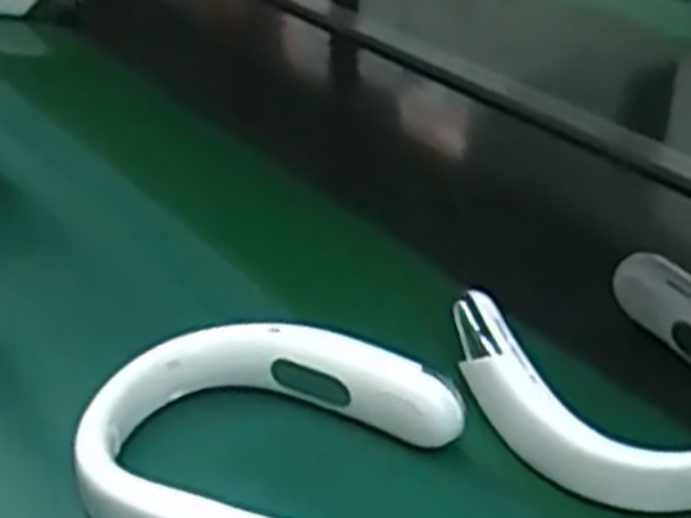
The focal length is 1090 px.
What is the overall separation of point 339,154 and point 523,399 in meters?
1.416

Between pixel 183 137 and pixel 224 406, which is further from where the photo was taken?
pixel 183 137

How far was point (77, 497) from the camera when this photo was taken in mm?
622

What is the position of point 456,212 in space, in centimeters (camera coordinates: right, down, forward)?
(22.3, -9.3, 221.3)

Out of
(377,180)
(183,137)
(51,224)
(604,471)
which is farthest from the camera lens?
(377,180)

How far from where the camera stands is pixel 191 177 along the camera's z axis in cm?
122.7

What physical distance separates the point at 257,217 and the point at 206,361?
534 millimetres

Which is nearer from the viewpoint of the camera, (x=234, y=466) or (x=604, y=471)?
(x=604, y=471)

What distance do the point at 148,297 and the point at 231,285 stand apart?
78mm

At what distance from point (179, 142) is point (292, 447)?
0.581 m

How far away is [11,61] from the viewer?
1423mm

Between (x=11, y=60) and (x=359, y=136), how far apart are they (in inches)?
31.47

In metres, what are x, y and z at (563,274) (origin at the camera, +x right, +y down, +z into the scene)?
(0.440, 0.033, 2.236)

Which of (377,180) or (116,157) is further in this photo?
(377,180)

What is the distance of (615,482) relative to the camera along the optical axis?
25.75 inches

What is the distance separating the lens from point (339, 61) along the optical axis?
7.585ft

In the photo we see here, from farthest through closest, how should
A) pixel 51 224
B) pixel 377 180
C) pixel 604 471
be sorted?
pixel 377 180
pixel 51 224
pixel 604 471

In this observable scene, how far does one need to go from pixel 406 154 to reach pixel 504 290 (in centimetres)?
36.9

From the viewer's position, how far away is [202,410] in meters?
0.721

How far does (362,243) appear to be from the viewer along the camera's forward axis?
123.8cm

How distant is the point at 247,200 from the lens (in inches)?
49.06

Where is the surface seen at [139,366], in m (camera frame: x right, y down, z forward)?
(-0.133, 0.070, 0.699)

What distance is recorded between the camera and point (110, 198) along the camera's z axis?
3.226ft
